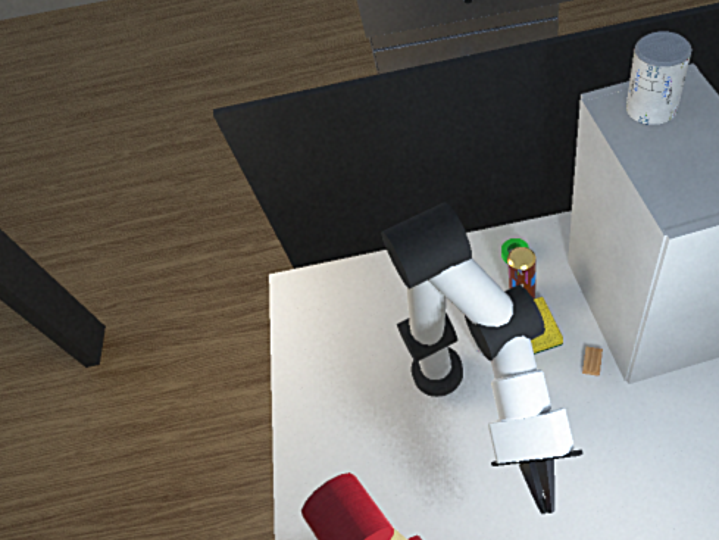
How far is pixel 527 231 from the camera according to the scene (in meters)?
1.377

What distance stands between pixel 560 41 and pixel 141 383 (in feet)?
5.576

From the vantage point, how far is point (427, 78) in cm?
131.6

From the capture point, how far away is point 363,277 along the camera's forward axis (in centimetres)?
140.2

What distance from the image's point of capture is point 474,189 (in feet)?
5.188

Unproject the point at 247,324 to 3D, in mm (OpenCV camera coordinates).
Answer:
(-380, 190, 2273)

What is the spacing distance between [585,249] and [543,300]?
5.62 inches

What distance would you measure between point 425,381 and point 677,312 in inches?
18.25

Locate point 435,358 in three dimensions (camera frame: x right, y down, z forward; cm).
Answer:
(13.5, 15.6, 111.6)

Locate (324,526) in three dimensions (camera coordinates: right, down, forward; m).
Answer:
(-0.032, 0.240, 0.601)

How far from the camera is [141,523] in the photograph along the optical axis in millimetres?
1936

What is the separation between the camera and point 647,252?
860 mm

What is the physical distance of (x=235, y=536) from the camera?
1.844m

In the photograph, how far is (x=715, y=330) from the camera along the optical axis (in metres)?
1.018

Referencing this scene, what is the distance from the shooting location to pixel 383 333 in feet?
4.291
